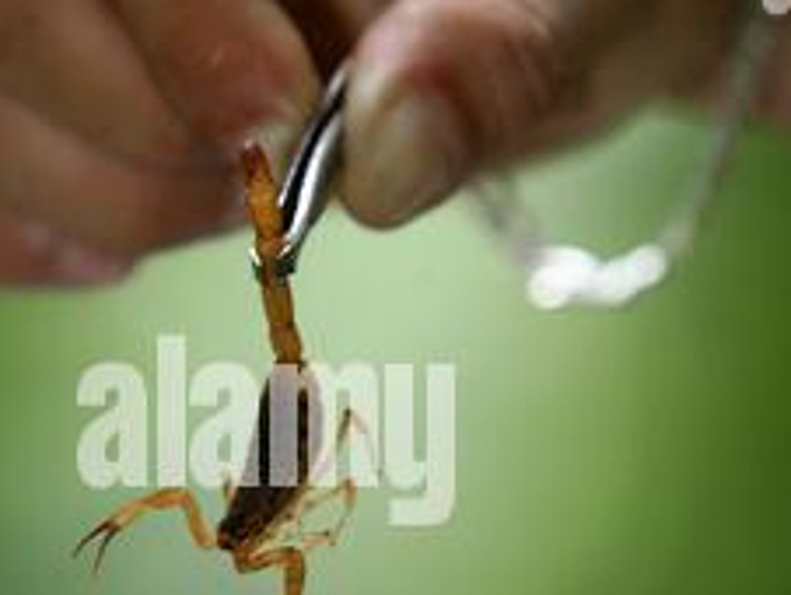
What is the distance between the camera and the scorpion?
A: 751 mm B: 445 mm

B

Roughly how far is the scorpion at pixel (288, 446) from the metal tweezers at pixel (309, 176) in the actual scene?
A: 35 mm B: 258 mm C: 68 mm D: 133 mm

A

